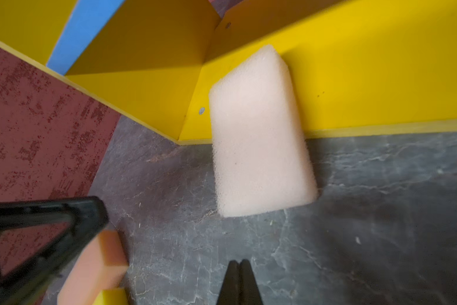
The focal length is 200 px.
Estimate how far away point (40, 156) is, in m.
0.42
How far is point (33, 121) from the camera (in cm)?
40.7
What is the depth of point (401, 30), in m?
0.13
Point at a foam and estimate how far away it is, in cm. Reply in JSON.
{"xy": [264, 174], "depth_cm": 13.2}
